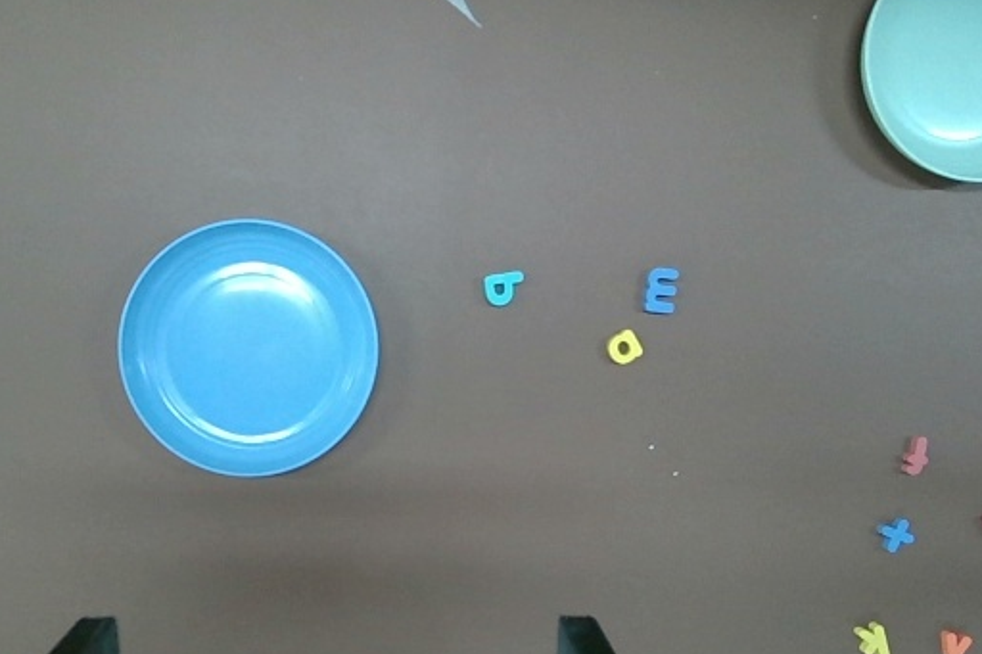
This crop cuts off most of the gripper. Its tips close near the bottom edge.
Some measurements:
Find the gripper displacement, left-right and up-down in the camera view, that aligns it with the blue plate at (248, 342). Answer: left by 100 mm and up by 32 mm
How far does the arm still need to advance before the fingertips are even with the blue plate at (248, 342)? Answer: about 426 mm
